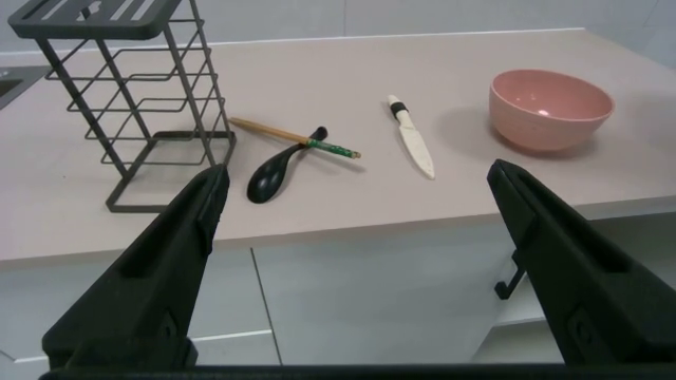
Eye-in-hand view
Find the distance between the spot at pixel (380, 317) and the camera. approx. 0.537 metres
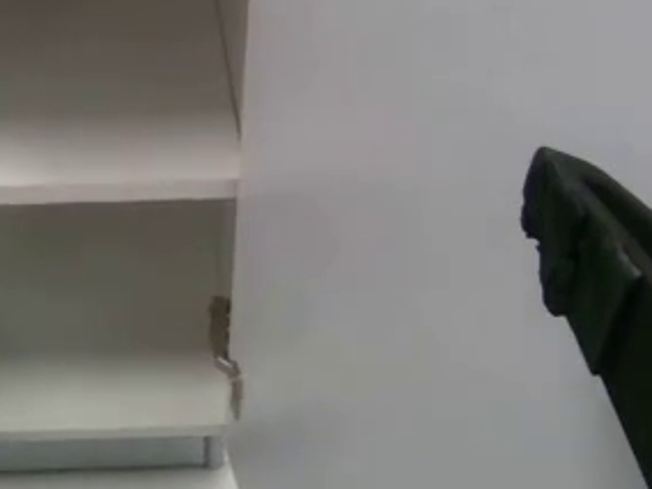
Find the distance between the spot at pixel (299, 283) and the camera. approx. 0.411 metres
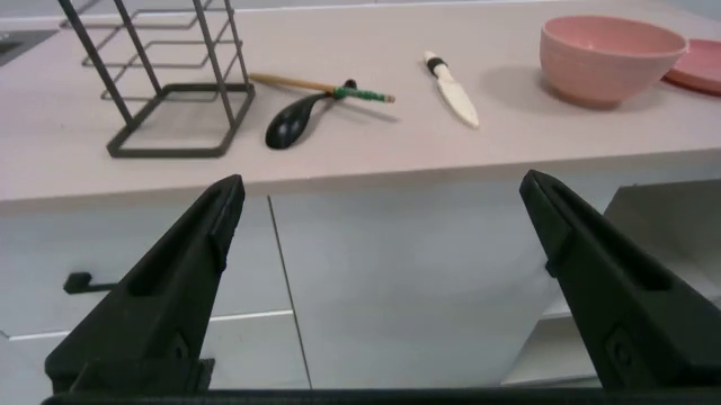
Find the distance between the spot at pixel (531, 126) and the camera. approx. 0.398 metres
